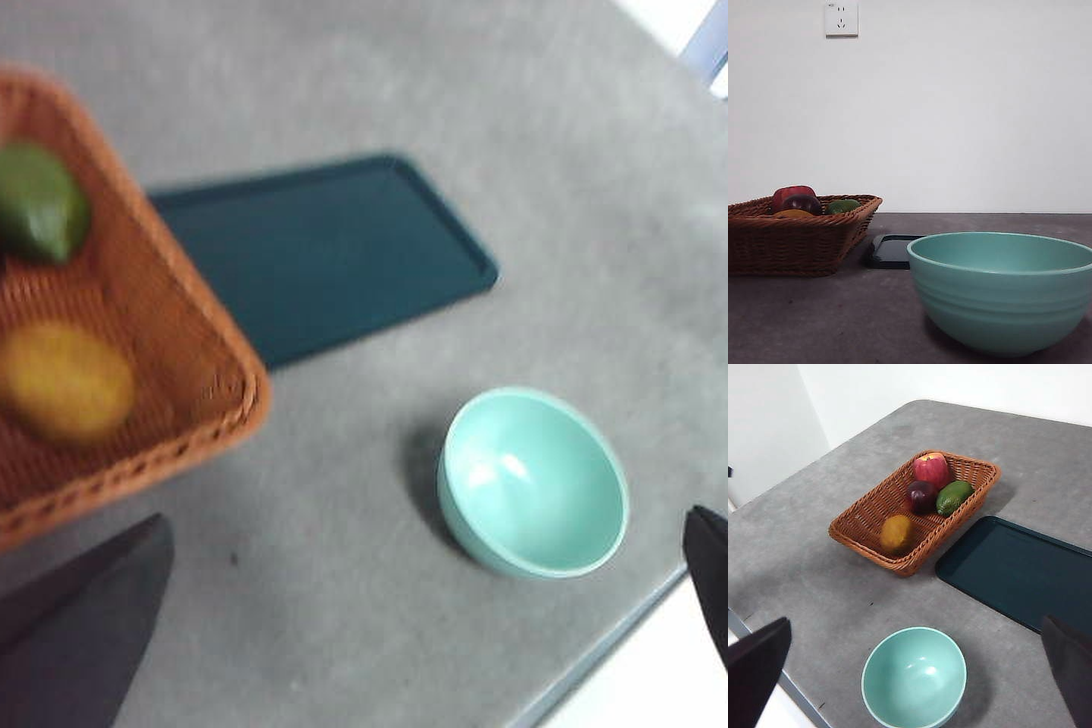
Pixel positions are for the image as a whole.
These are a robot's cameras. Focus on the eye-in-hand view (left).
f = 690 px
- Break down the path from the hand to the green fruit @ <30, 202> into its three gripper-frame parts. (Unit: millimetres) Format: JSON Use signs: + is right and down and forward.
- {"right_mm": -221, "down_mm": -21, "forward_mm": 283}
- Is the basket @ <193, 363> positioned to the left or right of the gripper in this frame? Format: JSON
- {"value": "left"}
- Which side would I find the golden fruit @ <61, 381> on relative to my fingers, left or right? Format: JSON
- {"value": "left"}
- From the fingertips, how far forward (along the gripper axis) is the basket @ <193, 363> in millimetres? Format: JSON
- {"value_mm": 255}
